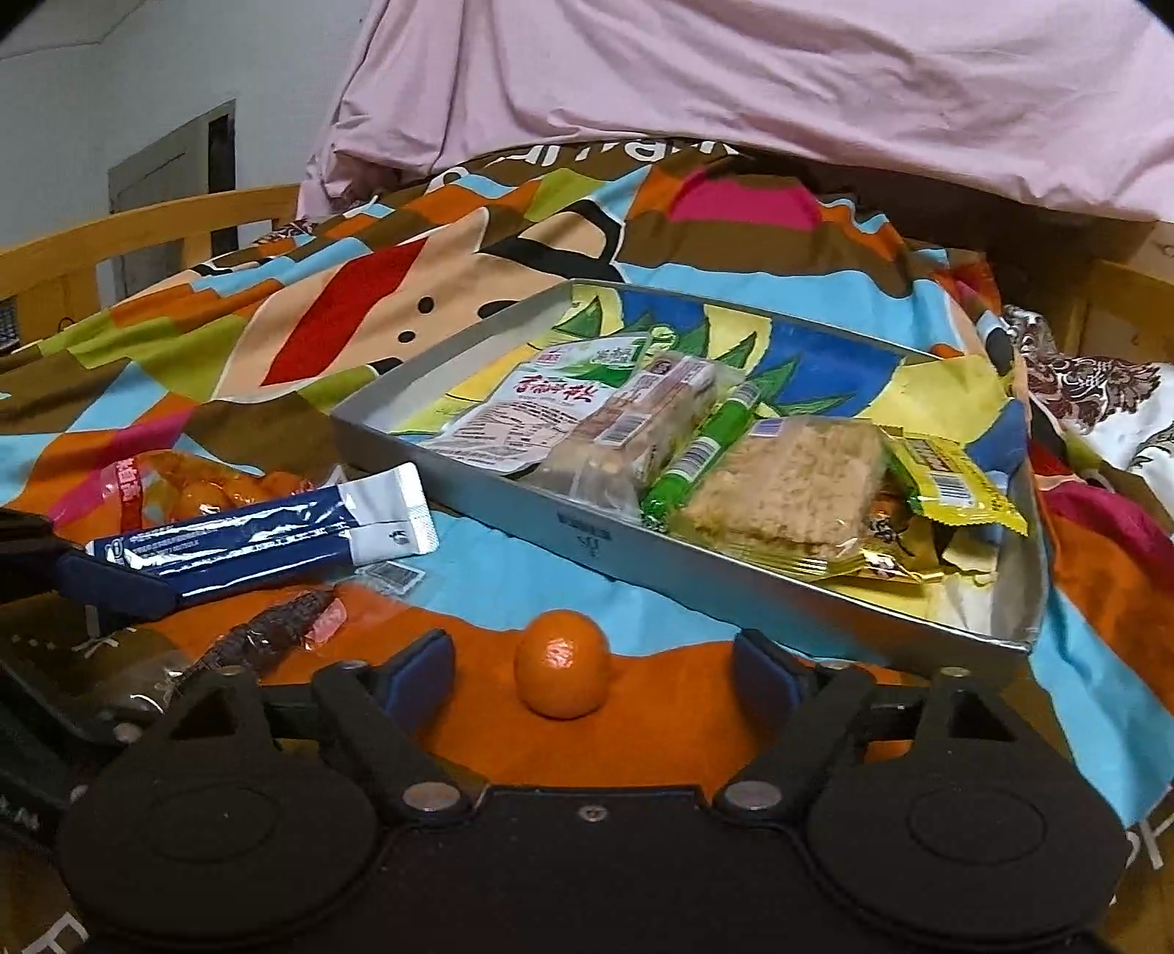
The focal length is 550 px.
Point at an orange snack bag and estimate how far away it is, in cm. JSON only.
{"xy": [199, 485], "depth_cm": 21.8}
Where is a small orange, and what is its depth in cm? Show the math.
Position in the image: (562, 665)
Endpoints: (562, 610), (562, 721)
Size in pixels = 721 - 610 = 111 px
Real size ≈ 3.4 cm
Distance = focal length · real size / size in pixels = 550 · 3.4 / 111 = 16.8 cm
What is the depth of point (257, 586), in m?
0.199
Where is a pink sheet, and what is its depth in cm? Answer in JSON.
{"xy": [734, 96], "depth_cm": 48.6}
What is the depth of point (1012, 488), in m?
0.208
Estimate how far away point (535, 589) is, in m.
0.215
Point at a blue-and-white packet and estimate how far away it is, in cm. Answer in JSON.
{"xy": [250, 533], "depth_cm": 20.3}
